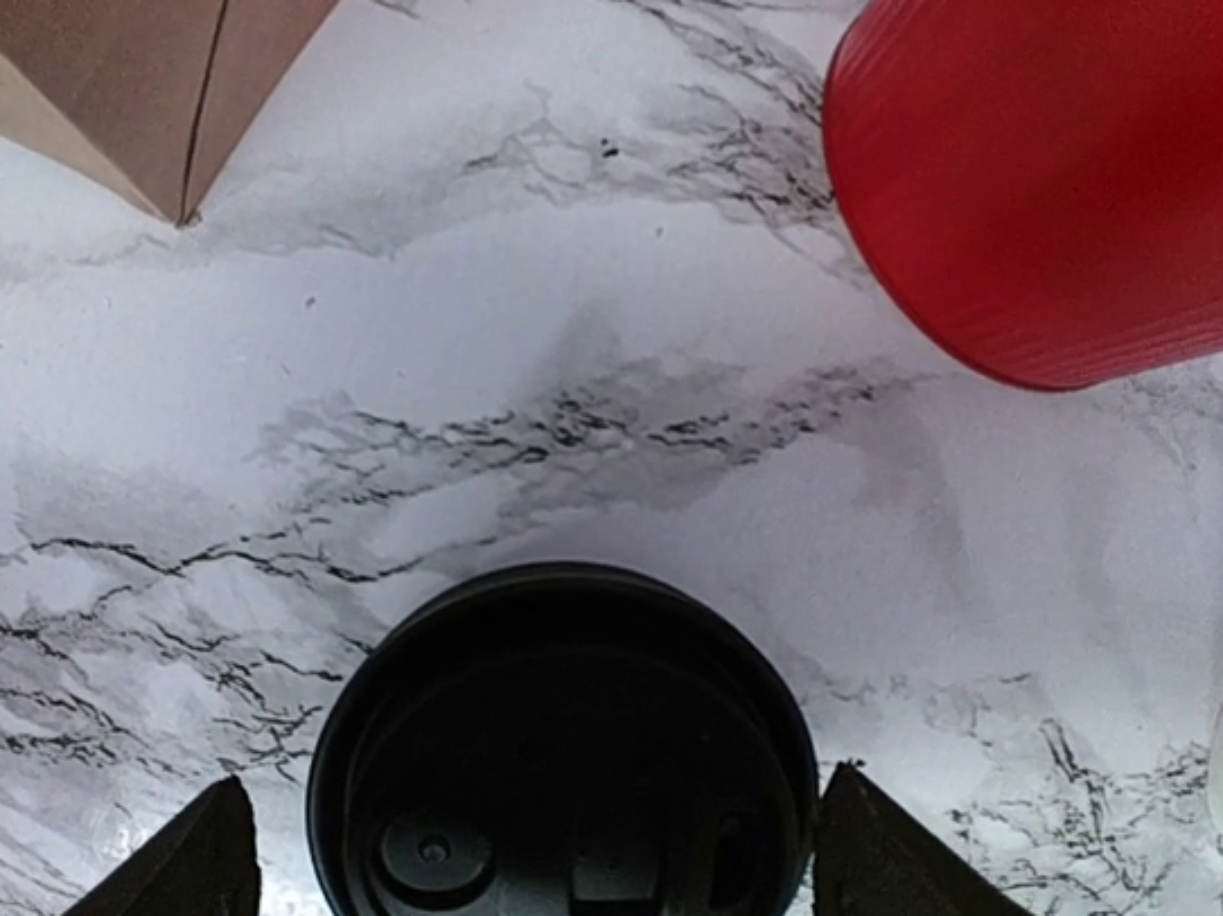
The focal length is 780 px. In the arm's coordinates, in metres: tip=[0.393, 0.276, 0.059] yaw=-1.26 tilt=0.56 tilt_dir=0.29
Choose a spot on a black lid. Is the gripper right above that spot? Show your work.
Black lid: pixel (562, 772)
Going straight down, the gripper lands at: (534, 807)
Error right in the image ≈ 0.004 m
Error up in the image ≈ 0.005 m
Image right, in the arm's axes = (cos(yaw), sin(yaw)) = (cos(-1.26), sin(-1.26)) = (0.306, -0.952)
Image up, in the arm's axes = (-sin(yaw), cos(yaw)) = (0.952, 0.306)
Move = error right × image right + error up × image up = 0.004 × (0.306, -0.952) + 0.005 × (0.952, 0.306) = (0.006, -0.002) m
Goal = tip + move = (0.393, 0.276) + (0.006, -0.002) = (0.399, 0.274) m
Length of the move = √(0.006² + (-0.002)²) = 0.006 m
Lined up (within 0.02 m)? 0.006 < 0.02, so yes
